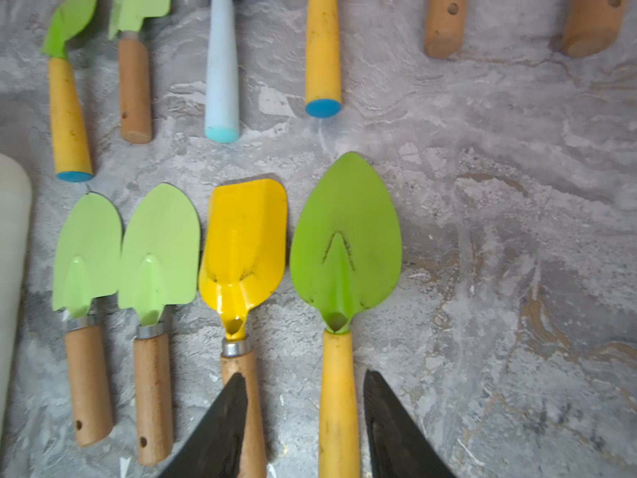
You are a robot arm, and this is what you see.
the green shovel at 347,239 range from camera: 165 millimetres
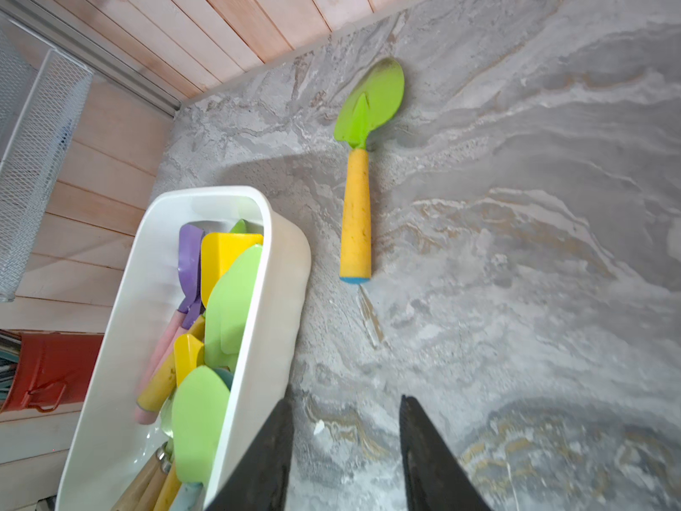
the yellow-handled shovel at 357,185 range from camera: 224 millimetres
